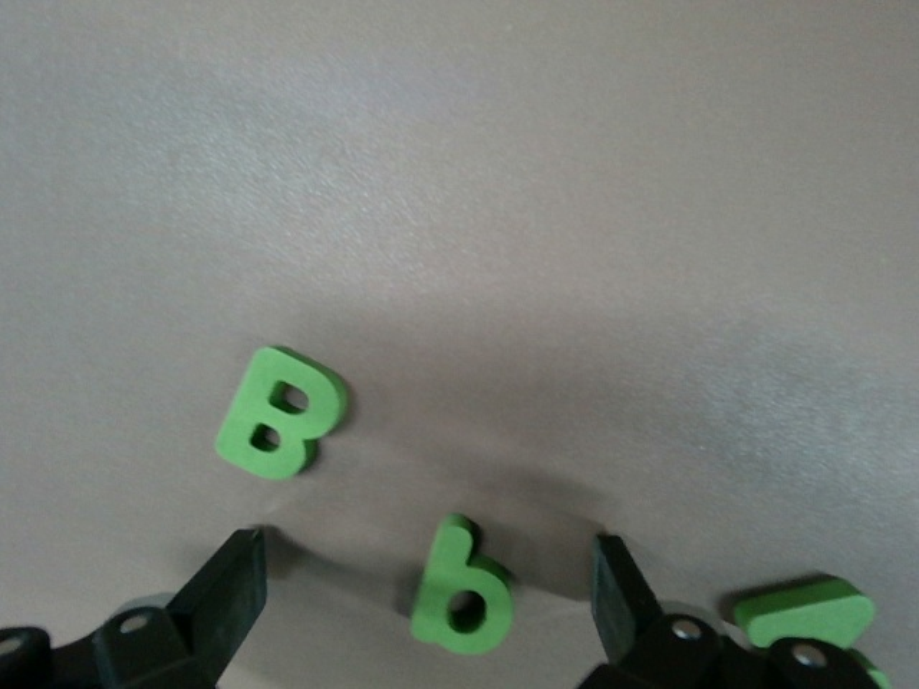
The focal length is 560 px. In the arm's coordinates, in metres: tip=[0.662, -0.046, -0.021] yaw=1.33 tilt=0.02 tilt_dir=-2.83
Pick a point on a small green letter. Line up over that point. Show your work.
Small green letter: at (464, 603)
Where the gripper would land: (429, 560)
Error right in the image: about 0.010 m
Error up in the image: about -0.005 m
Image right, in the arm's axes = (cos(yaw), sin(yaw)) = (cos(1.33), sin(1.33)) = (0.238, 0.971)
Image up, in the arm's axes = (-sin(yaw), cos(yaw)) = (-0.971, 0.238)
Move = error right * image right + error up * image up = 0.010 * (0.238, 0.971) + (-0.005) * (-0.971, 0.238) = (0.007, 0.009) m
Goal = tip + move = (0.662, -0.046) + (0.007, 0.009) = (0.669, -0.037) m
Distance to move = sqrt(0.007^2 + 0.009^2) = 0.011 m
Lined up already (within 0.02 m)? 0.011 < 0.02, so yes
